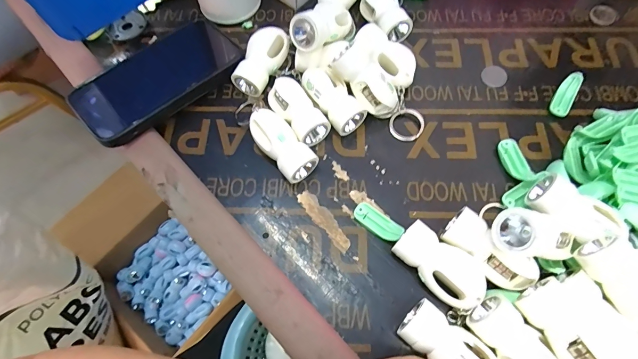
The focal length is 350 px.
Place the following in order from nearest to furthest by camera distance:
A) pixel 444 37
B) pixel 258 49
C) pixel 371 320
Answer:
pixel 371 320 → pixel 258 49 → pixel 444 37

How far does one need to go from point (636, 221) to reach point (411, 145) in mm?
167

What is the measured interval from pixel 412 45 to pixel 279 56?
0.135 metres

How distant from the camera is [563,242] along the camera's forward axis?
23.4 cm

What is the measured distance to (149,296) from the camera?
84.0 cm

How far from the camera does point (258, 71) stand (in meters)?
0.312

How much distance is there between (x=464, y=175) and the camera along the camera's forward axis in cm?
29.0

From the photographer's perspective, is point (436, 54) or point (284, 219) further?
point (436, 54)

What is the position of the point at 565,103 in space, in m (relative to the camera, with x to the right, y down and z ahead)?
(0.216, -0.067, 0.303)

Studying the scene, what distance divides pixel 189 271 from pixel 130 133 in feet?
2.112

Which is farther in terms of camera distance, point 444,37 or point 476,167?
point 444,37

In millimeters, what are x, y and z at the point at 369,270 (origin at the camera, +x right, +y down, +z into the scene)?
(38, 69, 260)

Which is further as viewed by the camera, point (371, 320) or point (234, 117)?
point (234, 117)

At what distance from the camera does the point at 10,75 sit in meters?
0.770

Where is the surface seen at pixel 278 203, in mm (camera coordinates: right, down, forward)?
(-33, 20, 285)

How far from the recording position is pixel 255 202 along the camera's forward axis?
0.286 m

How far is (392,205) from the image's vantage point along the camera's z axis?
0.924ft

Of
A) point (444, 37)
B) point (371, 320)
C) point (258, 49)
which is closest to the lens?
point (371, 320)

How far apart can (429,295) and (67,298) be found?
0.629 meters

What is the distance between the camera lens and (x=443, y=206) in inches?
10.99

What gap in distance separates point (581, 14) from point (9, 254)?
701 millimetres

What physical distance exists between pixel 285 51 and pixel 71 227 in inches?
30.66

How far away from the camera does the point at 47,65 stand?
2.655 ft
